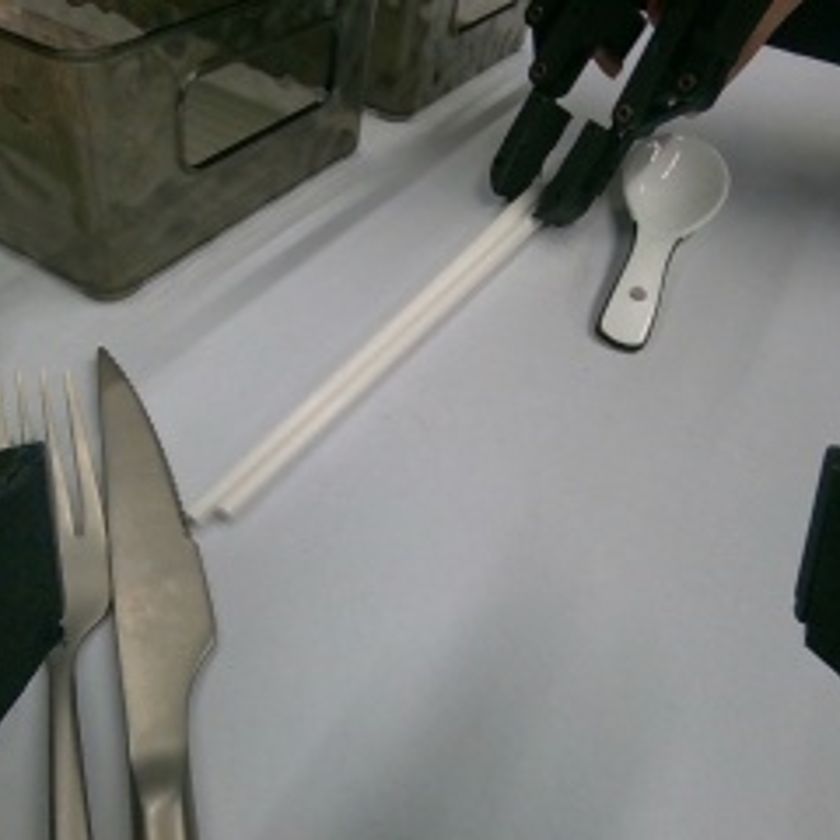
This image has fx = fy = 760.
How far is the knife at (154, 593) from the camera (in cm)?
16.9
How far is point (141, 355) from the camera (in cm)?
22.5
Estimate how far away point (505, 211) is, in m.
0.303
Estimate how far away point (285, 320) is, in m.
0.244
